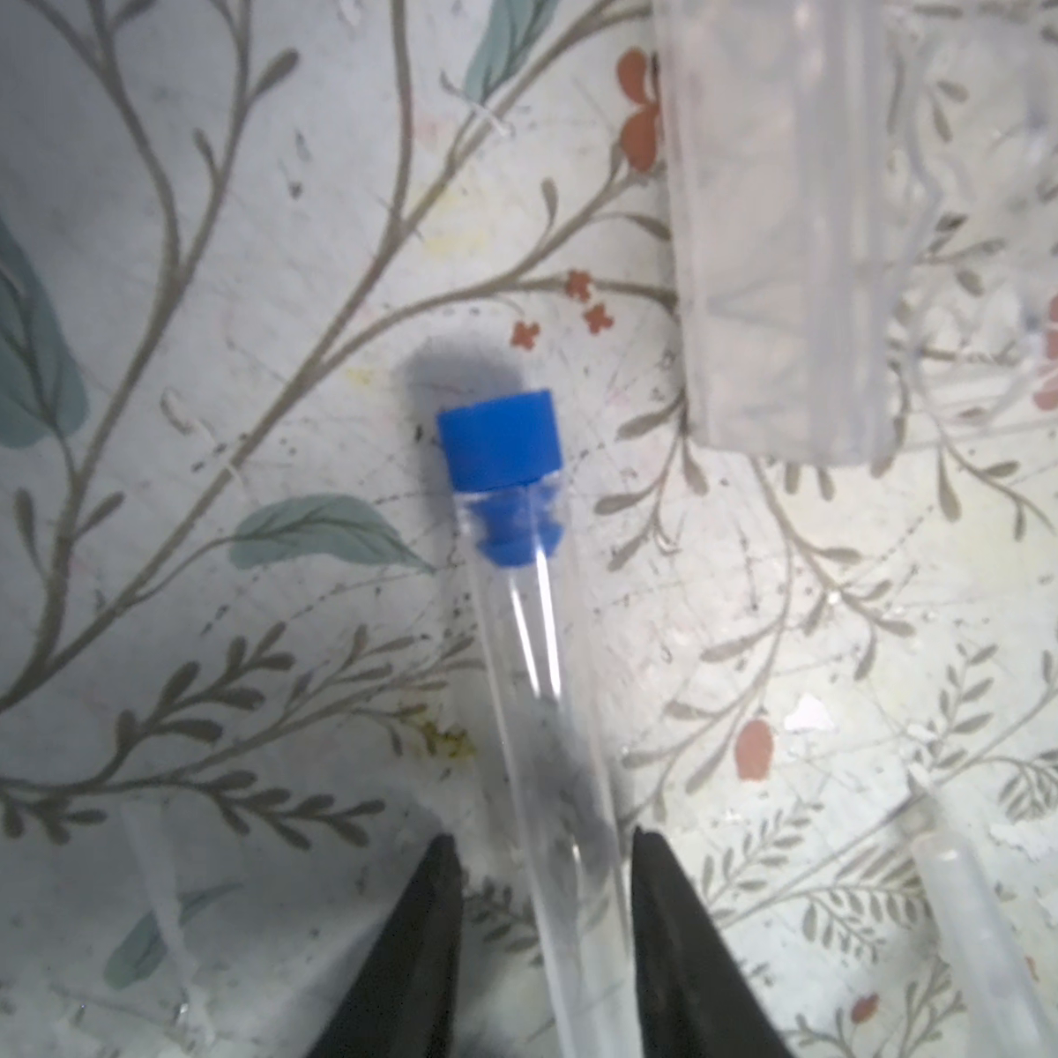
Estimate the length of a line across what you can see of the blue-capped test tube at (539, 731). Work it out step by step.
Physical span ≈ 1.5 cm
Edges: (501, 739), (596, 721)
Apparent span = √((596 − 501)² + (739 − 721)²) = 97 px
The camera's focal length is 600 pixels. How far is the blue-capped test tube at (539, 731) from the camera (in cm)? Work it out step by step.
Distance = focal length × physical span ÷ apparent span = 600 × 1.5 ÷ 97 = 9.3 cm
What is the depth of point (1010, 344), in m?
0.095
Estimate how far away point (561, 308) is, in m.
0.085
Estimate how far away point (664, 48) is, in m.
0.079
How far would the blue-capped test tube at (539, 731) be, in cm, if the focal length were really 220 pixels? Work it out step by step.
Distance = focal length × physical span ÷ apparent span = 220 × 1.5 ÷ 97 = 3.4 cm
